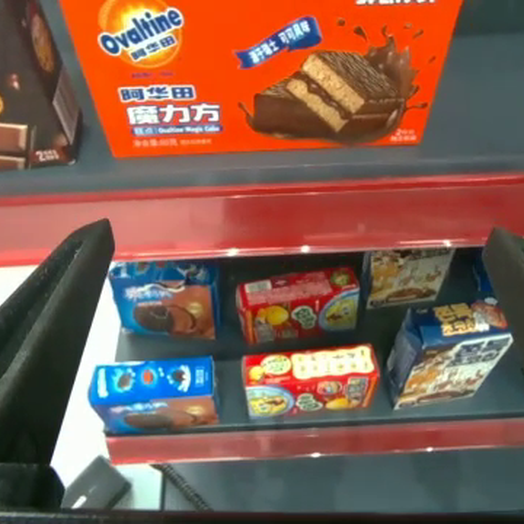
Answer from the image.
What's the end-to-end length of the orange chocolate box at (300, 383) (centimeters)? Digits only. 14
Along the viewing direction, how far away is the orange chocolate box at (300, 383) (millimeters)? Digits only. 495
